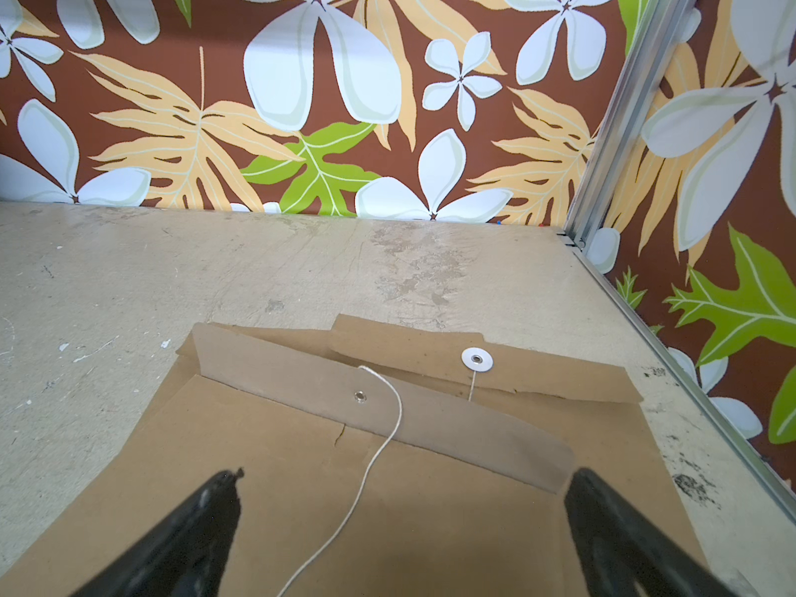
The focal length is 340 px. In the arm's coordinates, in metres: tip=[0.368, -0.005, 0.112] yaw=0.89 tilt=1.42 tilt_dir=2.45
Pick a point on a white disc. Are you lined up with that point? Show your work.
White disc: at (475, 358)
Spot straight below the gripper: below the image
Gap right in the image ≈ 0.064 m
Gap up in the image ≈ 0.143 m
Image right, in the arm's axes = (cos(yaw), sin(yaw)) = (cos(0.89), sin(0.89)) = (0.629, 0.777)
Image up, in the arm's axes = (-sin(yaw), cos(yaw)) = (-0.777, 0.629)
Move = gap right · image right + gap up · image up = 0.064 · (0.629, 0.777) + 0.143 · (-0.777, 0.629) = (-0.071, 0.140) m
Target = tip + move = (0.368, -0.005) + (-0.071, 0.140) = (0.297, 0.135) m
Distance to move = √((-0.071)² + 0.140²) = 0.157 m
Lined up (within 0.02 m)? 0.157 ≥ 0.02, so no
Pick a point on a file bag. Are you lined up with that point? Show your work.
File bag: at (286, 490)
Spot straight below the gripper: below the image
Gap right in the image ≈ -0.057 m
Gap up in the image ≈ 0.044 m
Image right, in the arm's axes = (cos(yaw), sin(yaw)) = (cos(0.89), sin(0.89)) = (0.629, 0.777)
Image up, in the arm's axes = (-sin(yaw), cos(yaw)) = (-0.777, 0.629)
Move = gap right · image right + gap up · image up = -0.057 · (0.629, 0.777) + 0.044 · (-0.777, 0.629) = (-0.070, -0.017) m
Target = tip + move = (0.368, -0.005) + (-0.070, -0.017) = (0.298, -0.022) m
Distance to move = √((-0.070)² + (-0.017)²) = 0.072 m
Lined up (within 0.02 m)? 0.072 ≥ 0.02, so no
